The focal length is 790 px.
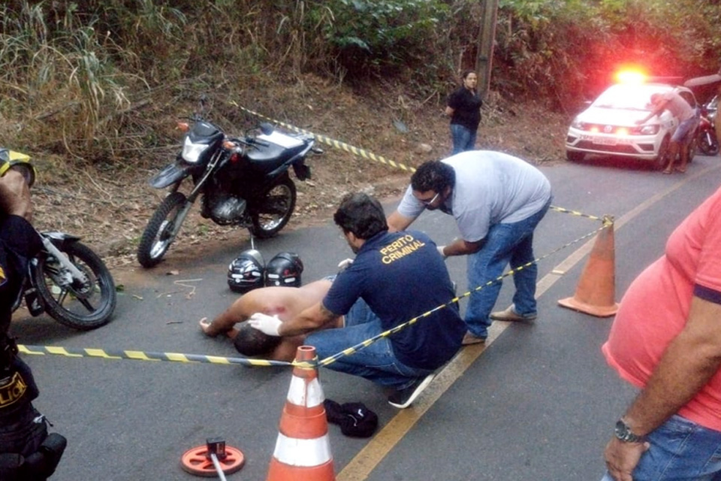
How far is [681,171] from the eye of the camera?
1548 centimetres

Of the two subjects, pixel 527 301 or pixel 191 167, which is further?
pixel 191 167

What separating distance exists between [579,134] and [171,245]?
397 inches

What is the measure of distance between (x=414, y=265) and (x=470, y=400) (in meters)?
1.02

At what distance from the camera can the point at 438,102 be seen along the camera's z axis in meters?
16.4

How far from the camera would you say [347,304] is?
4.19 metres

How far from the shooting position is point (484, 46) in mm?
14766

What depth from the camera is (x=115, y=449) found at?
3975 mm

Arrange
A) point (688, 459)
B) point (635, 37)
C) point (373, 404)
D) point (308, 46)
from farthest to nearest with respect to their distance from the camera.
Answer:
point (635, 37) → point (308, 46) → point (373, 404) → point (688, 459)

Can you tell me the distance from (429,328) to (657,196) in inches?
353

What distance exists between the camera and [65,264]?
5.38 m

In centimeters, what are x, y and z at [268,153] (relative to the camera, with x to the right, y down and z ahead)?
(-92, -87, 795)

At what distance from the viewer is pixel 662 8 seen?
2759cm

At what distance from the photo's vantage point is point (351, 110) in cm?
1376

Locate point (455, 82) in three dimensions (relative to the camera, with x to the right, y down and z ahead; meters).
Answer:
(2.08, -3.46, 17.39)

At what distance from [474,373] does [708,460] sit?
3061mm

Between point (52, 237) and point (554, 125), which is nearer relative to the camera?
point (52, 237)

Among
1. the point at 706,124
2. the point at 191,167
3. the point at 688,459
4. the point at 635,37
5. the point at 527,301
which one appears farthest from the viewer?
the point at 635,37

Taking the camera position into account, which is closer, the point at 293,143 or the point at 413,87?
the point at 293,143

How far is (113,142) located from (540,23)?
45.6 ft

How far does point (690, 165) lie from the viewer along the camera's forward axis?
1675 cm

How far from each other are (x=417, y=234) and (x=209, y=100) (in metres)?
7.31

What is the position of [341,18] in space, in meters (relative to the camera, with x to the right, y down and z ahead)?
(-0.34, -3.90, 13.97)
